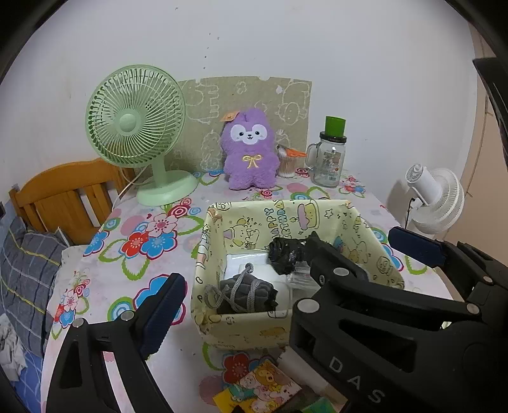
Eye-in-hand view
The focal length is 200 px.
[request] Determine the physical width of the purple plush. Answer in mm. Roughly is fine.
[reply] Around 123 millimetres.
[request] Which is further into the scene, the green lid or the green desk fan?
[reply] The green lid.
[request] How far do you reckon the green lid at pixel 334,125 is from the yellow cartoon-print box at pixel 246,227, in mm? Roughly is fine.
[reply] Around 348 millimetres.
